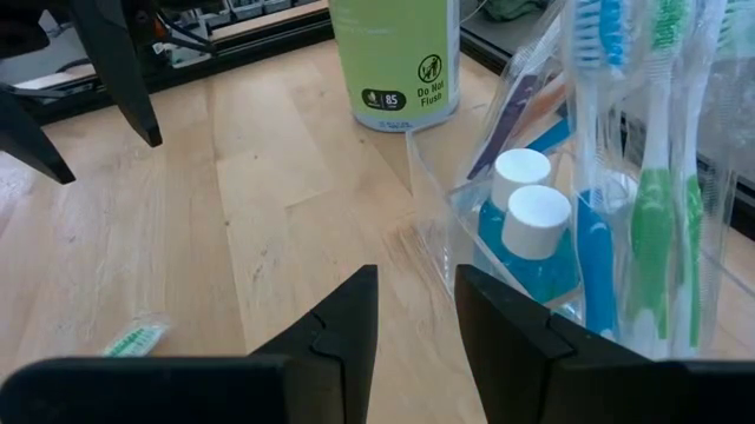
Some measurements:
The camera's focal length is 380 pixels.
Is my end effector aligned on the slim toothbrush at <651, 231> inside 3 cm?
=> Nope
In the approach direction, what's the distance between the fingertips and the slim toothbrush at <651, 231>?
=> ~1.9 cm
